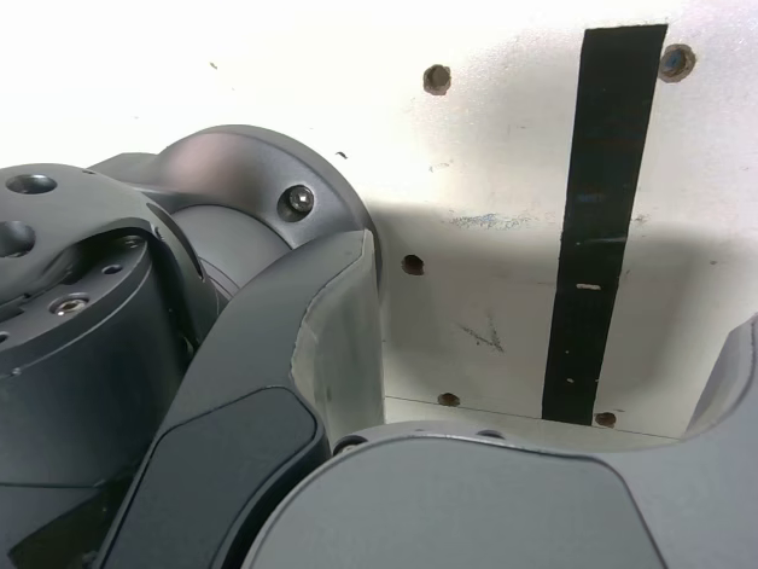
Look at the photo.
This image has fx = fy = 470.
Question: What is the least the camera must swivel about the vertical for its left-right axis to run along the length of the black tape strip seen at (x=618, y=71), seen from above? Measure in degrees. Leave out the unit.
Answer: 84

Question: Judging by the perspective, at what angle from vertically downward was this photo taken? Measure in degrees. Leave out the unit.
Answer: 36

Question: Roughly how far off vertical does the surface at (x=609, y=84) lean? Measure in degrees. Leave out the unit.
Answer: 90

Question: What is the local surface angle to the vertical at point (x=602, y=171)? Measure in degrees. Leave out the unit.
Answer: 89

